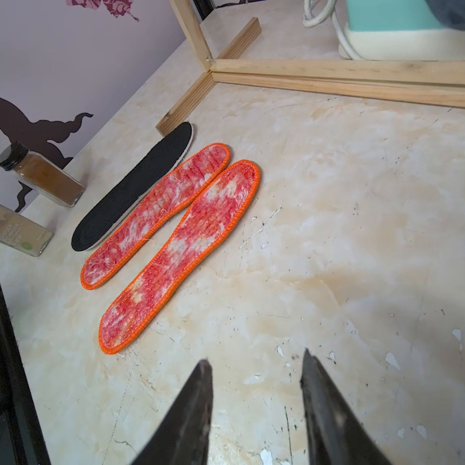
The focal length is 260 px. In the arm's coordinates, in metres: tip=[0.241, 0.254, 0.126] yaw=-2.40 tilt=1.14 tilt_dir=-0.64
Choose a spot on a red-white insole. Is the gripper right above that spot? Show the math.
Red-white insole: pixel (212, 217)
Where the gripper would land: (319, 400)
Gap right in the image ≈ -0.096 m
Gap up in the image ≈ 0.164 m
Image right, in the arm's axes = (cos(yaw), sin(yaw)) = (cos(-2.40), sin(-2.40)) = (-0.737, -0.675)
Image up, in the arm's axes = (-sin(yaw), cos(yaw)) = (0.675, -0.737)
Move = gap right · image right + gap up · image up = -0.096 · (-0.737, -0.675) + 0.164 · (0.675, -0.737) = (0.181, -0.056) m
Goal = tip + move = (0.241, 0.254) + (0.181, -0.056) = (0.422, 0.198) m
Distance to move = √(0.181² + (-0.056)²) = 0.189 m
Lined up (within 0.02 m)? 0.189 ≥ 0.02, so no
